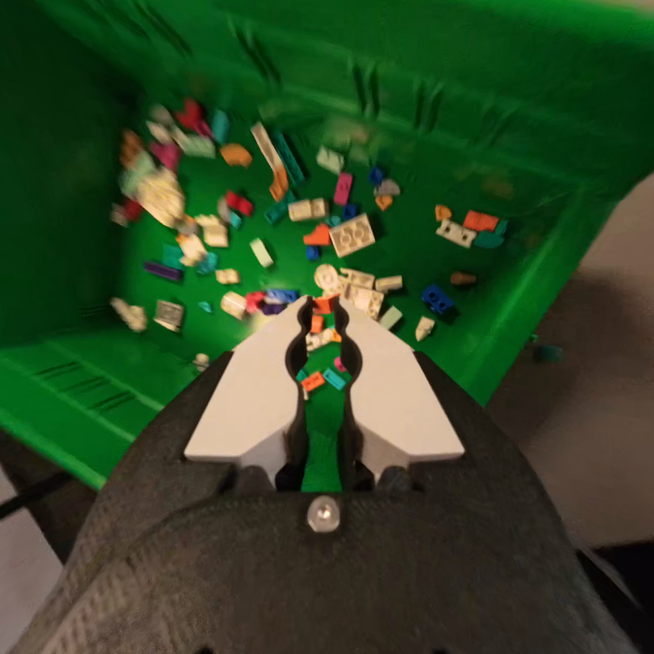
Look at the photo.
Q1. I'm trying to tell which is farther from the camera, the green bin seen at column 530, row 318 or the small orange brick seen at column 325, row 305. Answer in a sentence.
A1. Checking the green bin seen at column 530, row 318 against the small orange brick seen at column 325, row 305, the farther from the camera turns out to be the small orange brick.

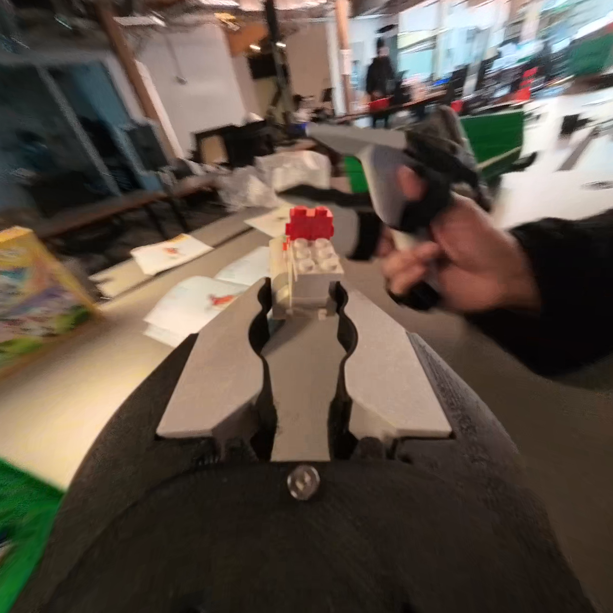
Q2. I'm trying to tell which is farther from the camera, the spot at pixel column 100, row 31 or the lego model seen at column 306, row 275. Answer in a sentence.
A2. Checking the spot at pixel column 100, row 31 against the lego model seen at column 306, row 275, the farther from the camera turns out to be the spot at pixel column 100, row 31.

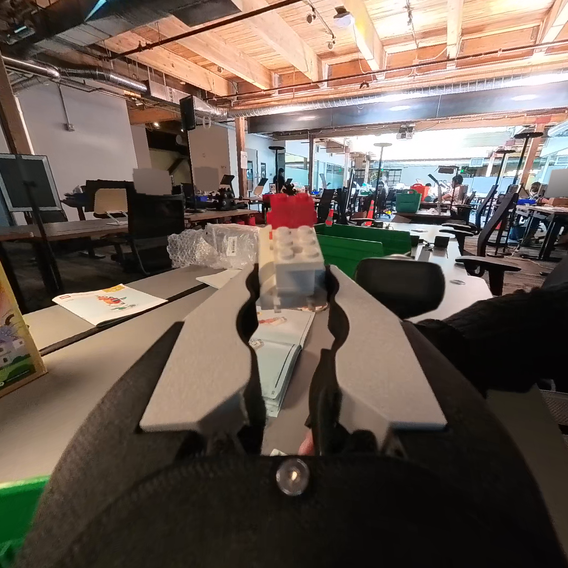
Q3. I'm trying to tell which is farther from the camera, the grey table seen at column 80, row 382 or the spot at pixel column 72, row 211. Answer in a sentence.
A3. Checking the grey table seen at column 80, row 382 against the spot at pixel column 72, row 211, the farther from the camera turns out to be the spot at pixel column 72, row 211.

